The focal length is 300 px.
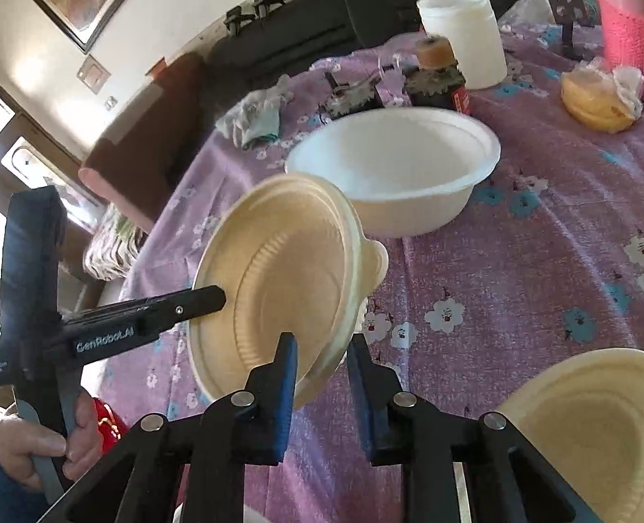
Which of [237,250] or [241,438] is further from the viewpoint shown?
[237,250]

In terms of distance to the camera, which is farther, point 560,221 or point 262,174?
point 262,174

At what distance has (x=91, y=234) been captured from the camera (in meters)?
2.435

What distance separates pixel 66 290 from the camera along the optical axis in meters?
2.180

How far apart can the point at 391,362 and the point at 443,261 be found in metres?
0.076

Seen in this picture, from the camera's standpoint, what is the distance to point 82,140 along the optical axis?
2135mm

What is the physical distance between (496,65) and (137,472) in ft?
1.307

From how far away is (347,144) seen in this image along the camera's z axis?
0.230 metres

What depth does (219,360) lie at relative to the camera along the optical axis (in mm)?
187

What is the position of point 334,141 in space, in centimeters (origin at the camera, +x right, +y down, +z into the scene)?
(1.1, -9.8, 23.1)

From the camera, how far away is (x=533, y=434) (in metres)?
0.104

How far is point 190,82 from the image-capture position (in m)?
1.306

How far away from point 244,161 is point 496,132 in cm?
33.1

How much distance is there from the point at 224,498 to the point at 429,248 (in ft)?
0.639

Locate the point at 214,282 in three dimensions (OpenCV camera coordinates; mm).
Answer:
(-80, 16, 213)

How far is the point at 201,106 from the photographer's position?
1.375 m

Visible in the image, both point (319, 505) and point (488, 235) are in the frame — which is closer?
point (319, 505)

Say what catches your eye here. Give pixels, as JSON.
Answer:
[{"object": "white bowl", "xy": [396, 170]}]
